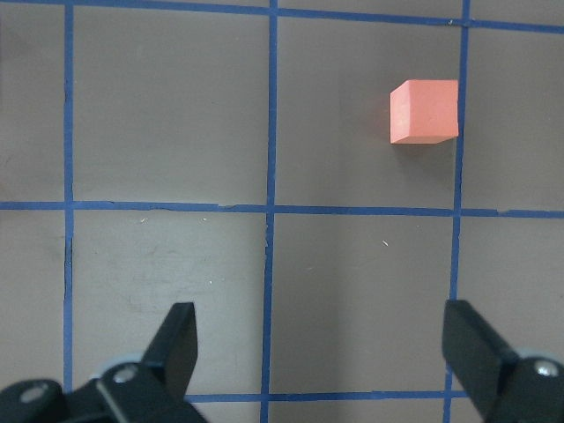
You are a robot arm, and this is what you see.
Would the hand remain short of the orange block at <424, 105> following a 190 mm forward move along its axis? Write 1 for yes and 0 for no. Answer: 1
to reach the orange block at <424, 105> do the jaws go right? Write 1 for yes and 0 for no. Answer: 1
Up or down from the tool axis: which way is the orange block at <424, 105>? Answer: up
